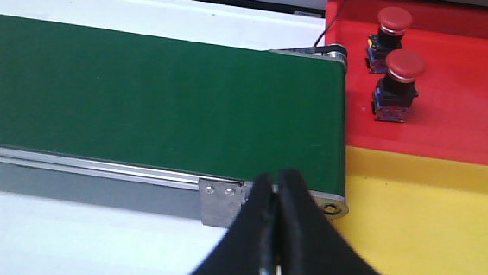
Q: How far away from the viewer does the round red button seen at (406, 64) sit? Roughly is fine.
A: 412mm
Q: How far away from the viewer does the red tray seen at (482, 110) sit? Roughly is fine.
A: 481mm
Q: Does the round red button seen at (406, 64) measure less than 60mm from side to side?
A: yes
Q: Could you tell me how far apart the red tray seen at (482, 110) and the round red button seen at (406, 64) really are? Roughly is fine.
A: 135mm
